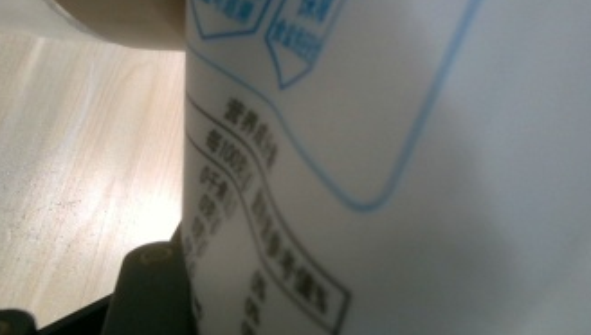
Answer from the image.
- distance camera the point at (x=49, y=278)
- ~163 millimeters
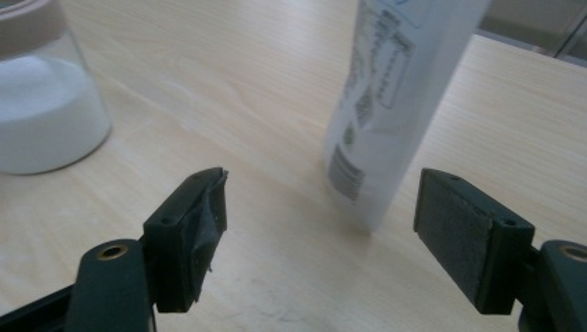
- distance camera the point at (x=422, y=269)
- ~168 millimeters
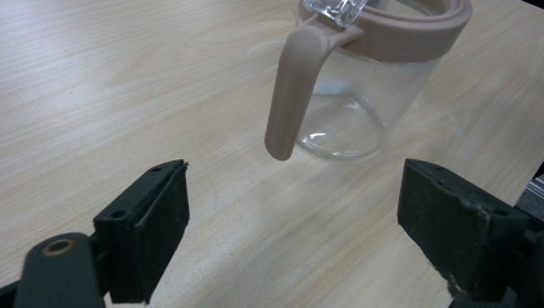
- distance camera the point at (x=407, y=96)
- ~156 millimeters
